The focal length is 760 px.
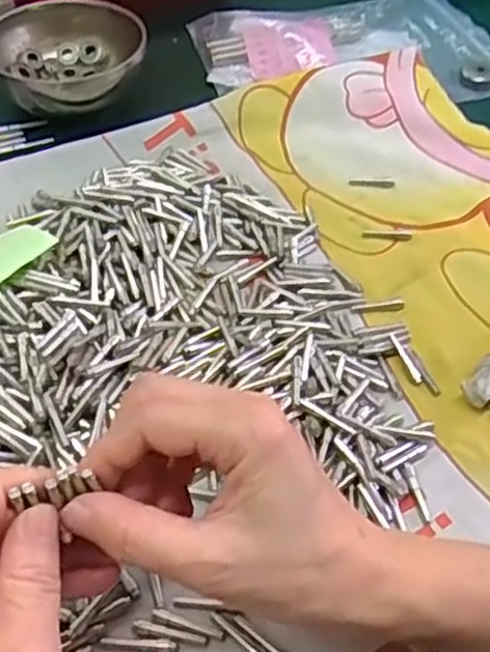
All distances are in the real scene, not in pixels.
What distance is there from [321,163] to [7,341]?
0.771ft

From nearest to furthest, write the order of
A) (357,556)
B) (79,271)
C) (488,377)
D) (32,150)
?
(357,556)
(488,377)
(79,271)
(32,150)

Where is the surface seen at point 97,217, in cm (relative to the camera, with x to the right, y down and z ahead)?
(-8.5, -6.3, 44.3)

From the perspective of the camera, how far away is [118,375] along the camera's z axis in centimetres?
36.9

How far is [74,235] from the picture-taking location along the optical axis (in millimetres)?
424

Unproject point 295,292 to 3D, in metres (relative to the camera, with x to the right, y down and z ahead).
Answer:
(0.027, -0.018, 0.411)

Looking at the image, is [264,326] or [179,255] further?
[179,255]

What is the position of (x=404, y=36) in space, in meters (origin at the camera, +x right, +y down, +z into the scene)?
(0.124, -0.224, 0.594)

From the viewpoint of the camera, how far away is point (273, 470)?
0.800ft

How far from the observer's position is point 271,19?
1.959ft

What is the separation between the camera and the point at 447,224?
0.456 m

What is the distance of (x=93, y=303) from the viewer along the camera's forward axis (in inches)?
15.66

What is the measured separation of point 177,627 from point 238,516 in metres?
0.083

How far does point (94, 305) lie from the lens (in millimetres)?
398

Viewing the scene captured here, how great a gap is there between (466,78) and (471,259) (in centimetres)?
19.7

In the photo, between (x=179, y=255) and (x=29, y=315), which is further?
(x=179, y=255)

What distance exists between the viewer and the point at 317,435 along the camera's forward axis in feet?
1.142

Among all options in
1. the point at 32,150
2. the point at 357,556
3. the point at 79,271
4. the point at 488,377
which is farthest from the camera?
the point at 32,150

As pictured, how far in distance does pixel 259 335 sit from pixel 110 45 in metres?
0.278

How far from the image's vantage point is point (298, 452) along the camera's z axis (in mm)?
249

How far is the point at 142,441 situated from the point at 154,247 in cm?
20.4

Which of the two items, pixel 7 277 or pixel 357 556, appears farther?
pixel 7 277

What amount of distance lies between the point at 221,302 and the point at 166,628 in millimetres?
176
